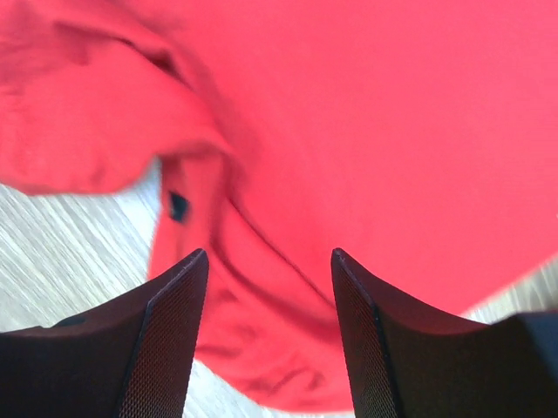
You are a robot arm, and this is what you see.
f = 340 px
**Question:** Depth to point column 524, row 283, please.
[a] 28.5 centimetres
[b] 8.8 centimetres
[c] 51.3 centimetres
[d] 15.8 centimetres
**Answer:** [a] 28.5 centimetres

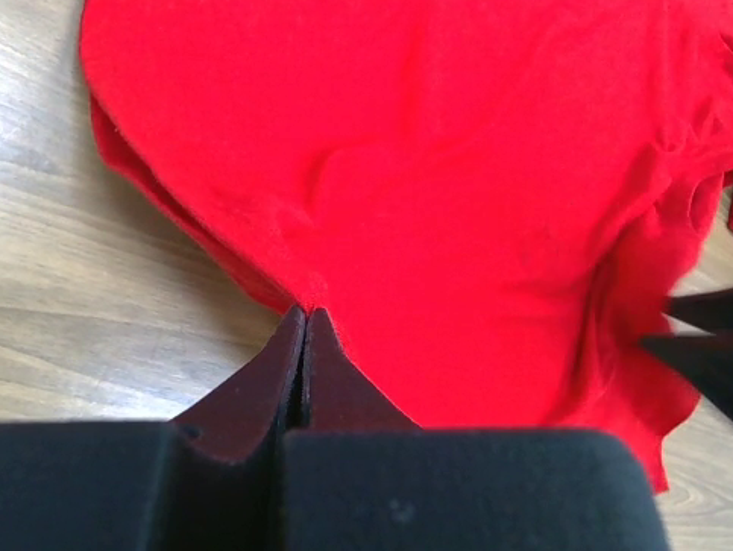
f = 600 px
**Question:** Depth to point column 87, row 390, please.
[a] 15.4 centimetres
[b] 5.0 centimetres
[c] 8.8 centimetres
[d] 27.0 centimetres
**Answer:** [d] 27.0 centimetres

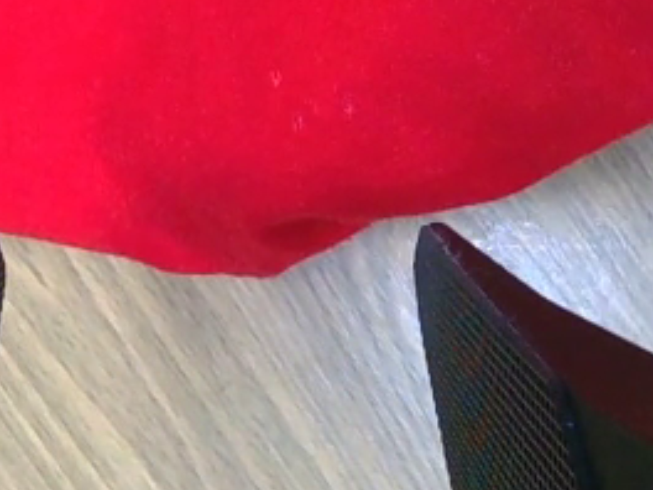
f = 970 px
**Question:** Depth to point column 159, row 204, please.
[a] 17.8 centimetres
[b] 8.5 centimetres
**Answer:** [a] 17.8 centimetres

